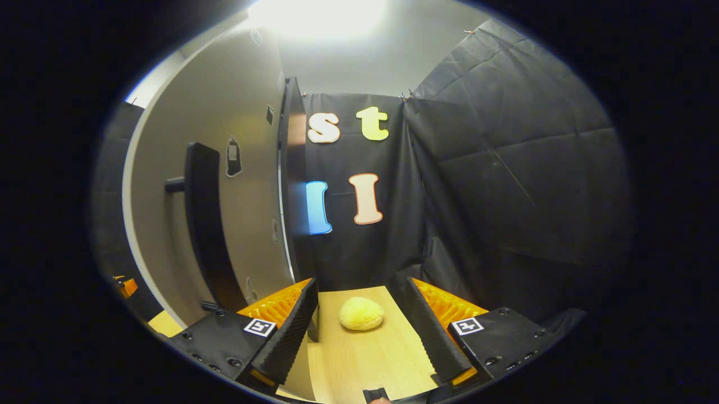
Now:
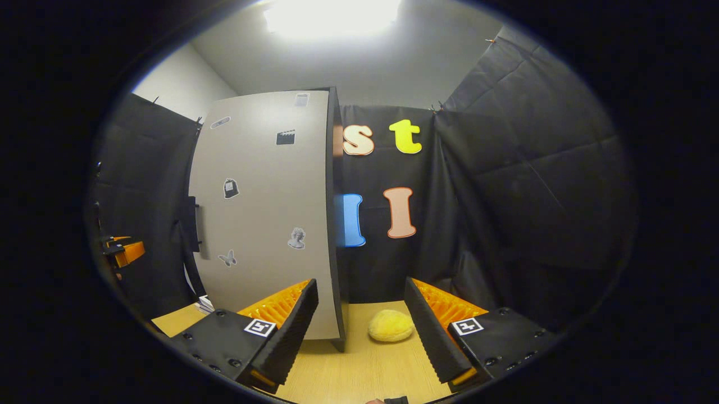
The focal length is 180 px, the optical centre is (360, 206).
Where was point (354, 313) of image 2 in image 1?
[324, 301]
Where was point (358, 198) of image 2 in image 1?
[323, 185]
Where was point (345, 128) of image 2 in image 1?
[311, 116]
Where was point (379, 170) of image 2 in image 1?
[344, 157]
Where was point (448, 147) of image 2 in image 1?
[415, 134]
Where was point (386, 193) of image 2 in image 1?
[352, 179]
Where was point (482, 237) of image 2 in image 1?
[449, 223]
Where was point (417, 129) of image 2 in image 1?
[384, 116]
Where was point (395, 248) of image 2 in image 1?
[362, 234]
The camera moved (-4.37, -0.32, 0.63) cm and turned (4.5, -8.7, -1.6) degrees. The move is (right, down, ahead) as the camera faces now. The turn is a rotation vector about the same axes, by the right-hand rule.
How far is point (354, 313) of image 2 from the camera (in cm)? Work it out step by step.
In image 1: (324, 301)
Lens distortion: too large to triangulate
Depth ≈ 70.8 cm
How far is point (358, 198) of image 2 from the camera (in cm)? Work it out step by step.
In image 1: (323, 185)
Lens distortion: small
With the camera's turn undone = (323, 185) rotated by (-4.5, 8.7, 1.6) degrees = (351, 199)
Parallax in x = 351 - 358 = -7 px, too small to triangulate
Depth ≈ 96.9 cm
